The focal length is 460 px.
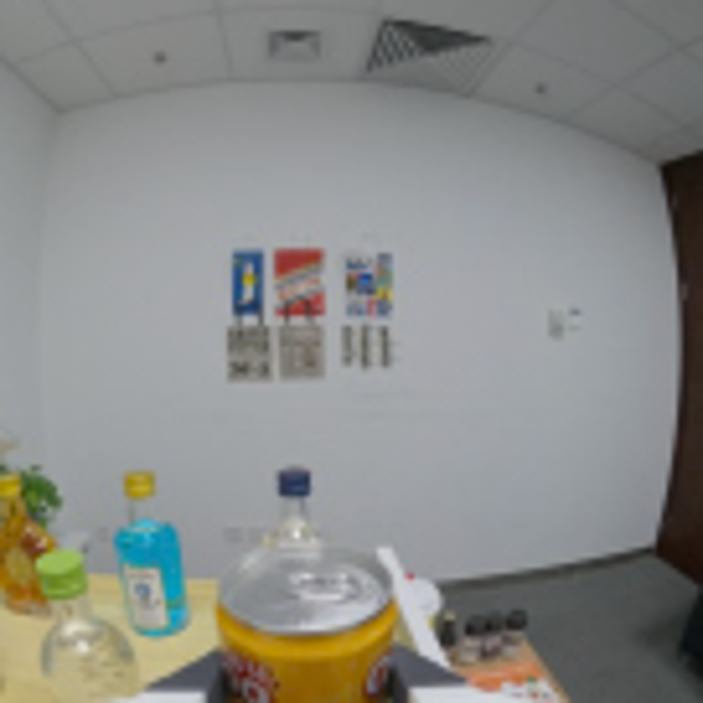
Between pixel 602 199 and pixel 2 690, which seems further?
pixel 602 199

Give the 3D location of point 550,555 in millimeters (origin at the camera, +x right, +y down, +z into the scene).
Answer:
(1141, 1063, 2143)

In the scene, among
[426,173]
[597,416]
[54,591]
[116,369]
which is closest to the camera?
[54,591]

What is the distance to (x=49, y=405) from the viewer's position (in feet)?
5.726

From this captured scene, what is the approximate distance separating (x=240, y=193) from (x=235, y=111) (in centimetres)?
45.5

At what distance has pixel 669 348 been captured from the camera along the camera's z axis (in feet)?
7.381

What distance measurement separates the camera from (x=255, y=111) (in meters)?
1.890

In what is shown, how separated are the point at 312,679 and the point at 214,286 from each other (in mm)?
1908

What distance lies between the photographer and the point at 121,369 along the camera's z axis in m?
1.806

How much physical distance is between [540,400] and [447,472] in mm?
598

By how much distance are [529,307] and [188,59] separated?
195.4cm

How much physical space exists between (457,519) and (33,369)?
2.129m

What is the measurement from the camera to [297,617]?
0.089m

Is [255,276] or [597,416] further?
[597,416]

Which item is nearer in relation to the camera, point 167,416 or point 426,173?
point 167,416

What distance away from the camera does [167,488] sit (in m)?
1.837

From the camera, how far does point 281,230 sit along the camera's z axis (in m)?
1.912

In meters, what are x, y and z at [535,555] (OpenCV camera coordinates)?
(1.032, 1.049, 2.127)

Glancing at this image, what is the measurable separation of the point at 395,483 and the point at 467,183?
1468 millimetres

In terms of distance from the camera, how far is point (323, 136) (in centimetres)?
193.6

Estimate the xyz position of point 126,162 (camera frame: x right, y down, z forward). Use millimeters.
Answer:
(-1000, -939, 1803)

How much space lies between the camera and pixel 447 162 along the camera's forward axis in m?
2.022

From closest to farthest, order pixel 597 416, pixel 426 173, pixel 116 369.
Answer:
pixel 116 369
pixel 426 173
pixel 597 416
